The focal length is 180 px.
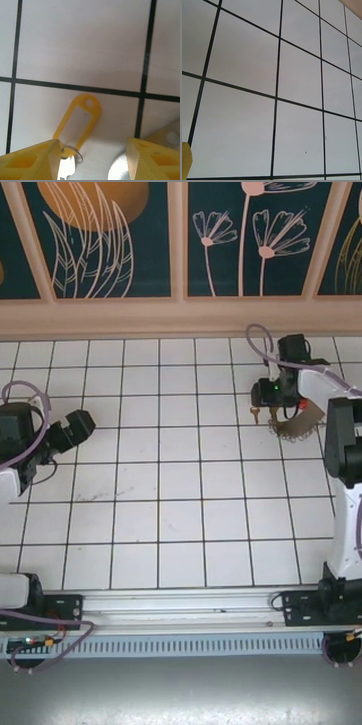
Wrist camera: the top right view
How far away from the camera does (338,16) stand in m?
0.411

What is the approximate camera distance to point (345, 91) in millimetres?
352

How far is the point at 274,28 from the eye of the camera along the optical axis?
0.274 metres

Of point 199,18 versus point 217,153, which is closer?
point 217,153

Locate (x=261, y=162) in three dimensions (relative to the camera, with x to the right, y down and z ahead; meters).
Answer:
(-0.013, 0.086, 0.209)

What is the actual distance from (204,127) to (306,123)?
15.1cm

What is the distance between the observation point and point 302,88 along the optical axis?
0.280 metres

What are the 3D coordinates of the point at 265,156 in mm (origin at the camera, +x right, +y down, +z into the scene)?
(-8, 80, 214)

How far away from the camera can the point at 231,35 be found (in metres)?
0.225

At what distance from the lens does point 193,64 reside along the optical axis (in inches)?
7.44

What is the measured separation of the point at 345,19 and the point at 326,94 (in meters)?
0.236

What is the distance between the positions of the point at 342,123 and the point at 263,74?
7.22 inches

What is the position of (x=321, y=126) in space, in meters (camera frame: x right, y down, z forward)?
(0.080, 0.060, 0.285)

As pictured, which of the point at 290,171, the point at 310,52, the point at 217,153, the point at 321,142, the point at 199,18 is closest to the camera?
the point at 217,153

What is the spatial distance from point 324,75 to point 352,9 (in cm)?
29.0

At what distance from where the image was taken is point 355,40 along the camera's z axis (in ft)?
1.439

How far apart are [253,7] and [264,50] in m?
0.070

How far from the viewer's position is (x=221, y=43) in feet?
0.703

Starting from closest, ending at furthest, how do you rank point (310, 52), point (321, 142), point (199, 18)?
point (199, 18) < point (321, 142) < point (310, 52)

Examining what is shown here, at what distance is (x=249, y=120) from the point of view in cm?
21.3

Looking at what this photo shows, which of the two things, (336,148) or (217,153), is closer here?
(217,153)
